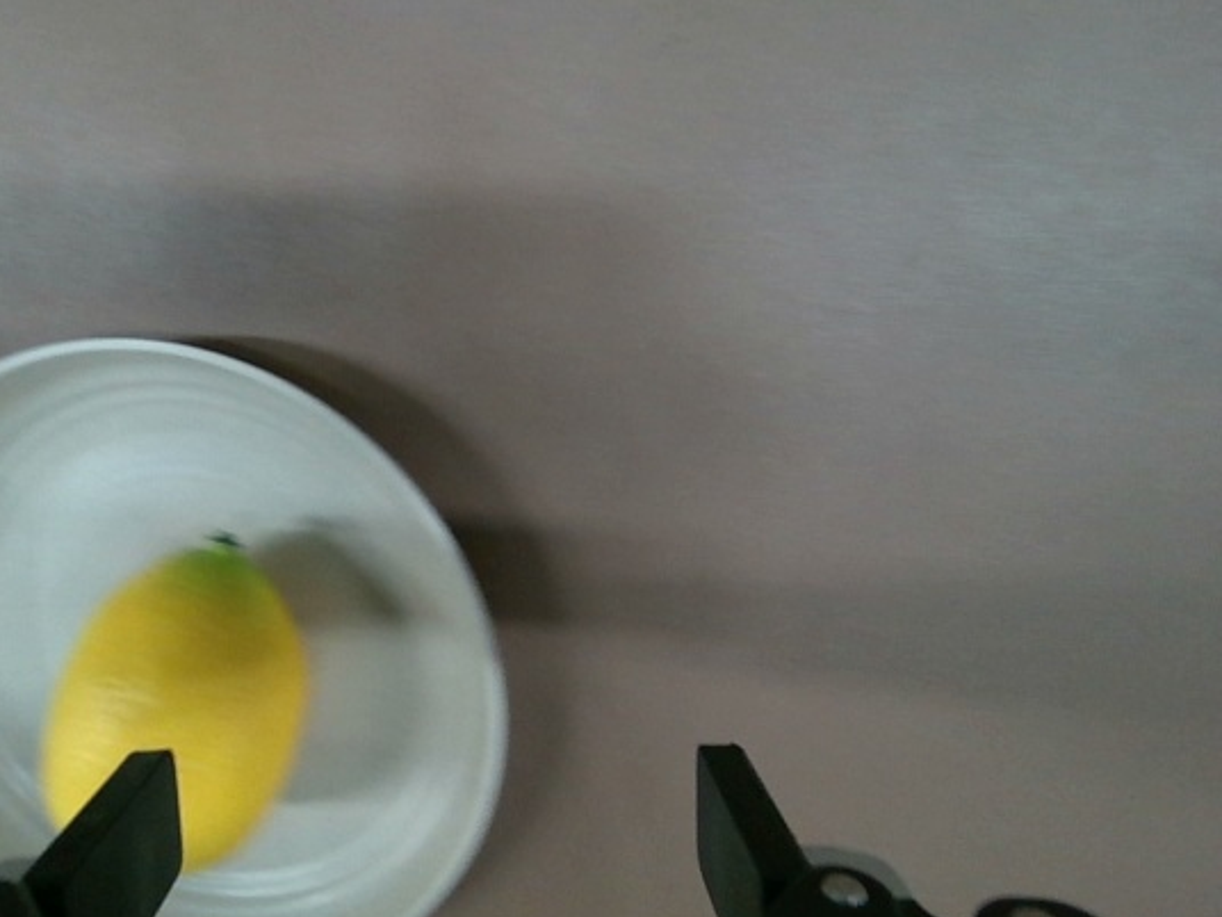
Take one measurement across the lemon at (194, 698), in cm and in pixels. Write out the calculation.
Physical size ≈ 5.8 cm
Edges: (72, 657), (299, 734)
Size in pixels = √((299 − 72)² + (734 − 657)²) = 240 px
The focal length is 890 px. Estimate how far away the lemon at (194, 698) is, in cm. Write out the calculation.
Depth = focal length × physical size ÷ size in pixels = 890 × 5.8 ÷ 240 = 21.5 cm
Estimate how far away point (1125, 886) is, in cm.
23.3
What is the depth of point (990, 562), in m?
0.222
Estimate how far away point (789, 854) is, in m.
0.115
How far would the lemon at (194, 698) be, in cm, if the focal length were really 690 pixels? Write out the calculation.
Depth = focal length × physical size ÷ size in pixels = 690 × 5.8 ÷ 240 = 16.7 cm
